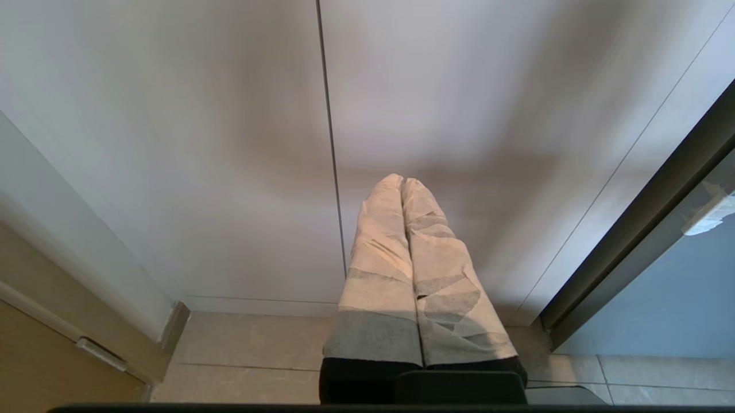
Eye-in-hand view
Input: I'd like the distance from the camera to the point at <527, 207>.
Output: 669 millimeters
Input: Find how much deeper the point at <391, 141> is than the point at <324, 17> in this image.
Output: 142 millimeters
Input: Give the depth of the point at <650, 32> relative to the camera.
Output: 422 millimeters
Input: For the log: distance between the point at <557, 210> and the point at <527, 207>?
Output: 58 millimeters
